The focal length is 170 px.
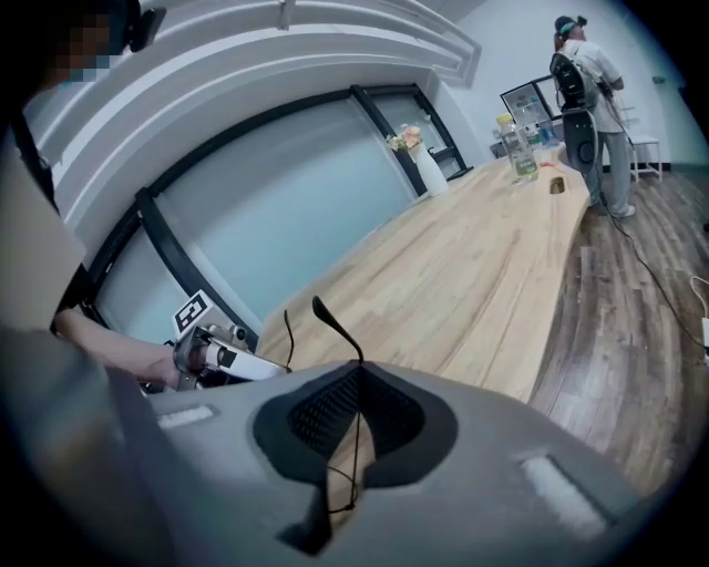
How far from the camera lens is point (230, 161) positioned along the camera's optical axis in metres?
0.83

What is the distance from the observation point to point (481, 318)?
0.456 feet

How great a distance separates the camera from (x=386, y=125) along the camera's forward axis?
1.16 meters

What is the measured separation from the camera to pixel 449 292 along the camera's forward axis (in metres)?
0.20

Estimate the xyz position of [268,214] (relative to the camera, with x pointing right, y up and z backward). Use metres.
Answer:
(-0.577, 0.427, -0.985)

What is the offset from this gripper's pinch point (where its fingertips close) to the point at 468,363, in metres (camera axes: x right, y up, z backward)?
(0.099, -0.017, -0.008)

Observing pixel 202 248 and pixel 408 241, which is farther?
pixel 202 248

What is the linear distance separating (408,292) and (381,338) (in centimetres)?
8.4

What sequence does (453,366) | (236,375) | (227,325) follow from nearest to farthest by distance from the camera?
(453,366) → (236,375) → (227,325)

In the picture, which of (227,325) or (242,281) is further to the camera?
(242,281)

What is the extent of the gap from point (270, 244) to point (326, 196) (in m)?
0.52

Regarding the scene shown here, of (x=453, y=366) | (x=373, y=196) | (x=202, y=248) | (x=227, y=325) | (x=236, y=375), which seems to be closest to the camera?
(x=453, y=366)

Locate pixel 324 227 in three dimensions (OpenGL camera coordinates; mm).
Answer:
(-231, 367, -1144)

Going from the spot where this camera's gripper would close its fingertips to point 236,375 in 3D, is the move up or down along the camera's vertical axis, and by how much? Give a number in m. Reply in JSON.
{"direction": "down", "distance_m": 0.055}

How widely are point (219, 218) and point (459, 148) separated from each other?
2690mm

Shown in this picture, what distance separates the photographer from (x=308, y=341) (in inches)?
11.85

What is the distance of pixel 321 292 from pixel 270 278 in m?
0.71

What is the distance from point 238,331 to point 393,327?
0.769 feet

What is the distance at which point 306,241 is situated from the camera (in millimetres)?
1104

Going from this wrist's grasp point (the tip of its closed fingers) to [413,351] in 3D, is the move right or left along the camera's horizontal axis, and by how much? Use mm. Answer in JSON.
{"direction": "right", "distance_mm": 66}

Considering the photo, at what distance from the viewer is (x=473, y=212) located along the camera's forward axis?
33.3 centimetres

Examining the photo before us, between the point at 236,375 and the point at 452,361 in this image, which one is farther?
the point at 236,375

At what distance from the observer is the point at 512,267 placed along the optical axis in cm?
15.6

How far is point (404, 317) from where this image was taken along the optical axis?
20.8cm

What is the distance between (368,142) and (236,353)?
168.7cm

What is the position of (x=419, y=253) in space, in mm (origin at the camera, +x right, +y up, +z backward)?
(131, 55, -334)

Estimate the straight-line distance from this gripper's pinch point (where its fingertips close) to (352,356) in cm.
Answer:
10.7
